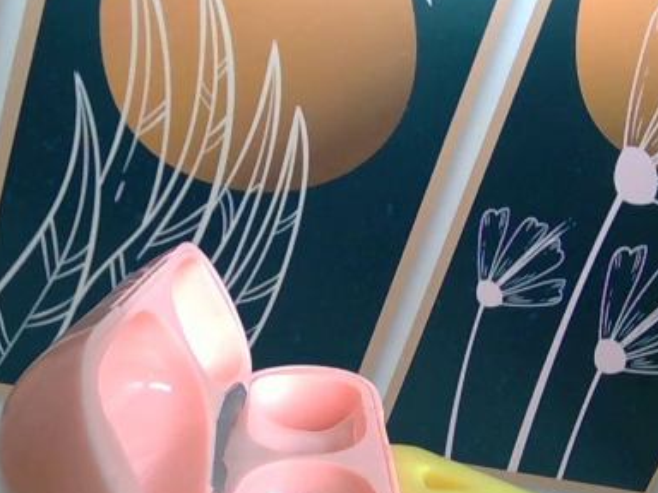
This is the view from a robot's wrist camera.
Query: Judging from the image, how far is the surface at x=550, y=252 from the surface at x=328, y=40?
Result: approximately 26.7 centimetres
Query: which one is more distant the surface at x=28, y=184 or the surface at x=180, y=375
Result: the surface at x=28, y=184
Query: Tell me by how much the surface at x=490, y=293 is farther from the camera than the surface at x=328, y=40.
Result: approximately 10.2 centimetres
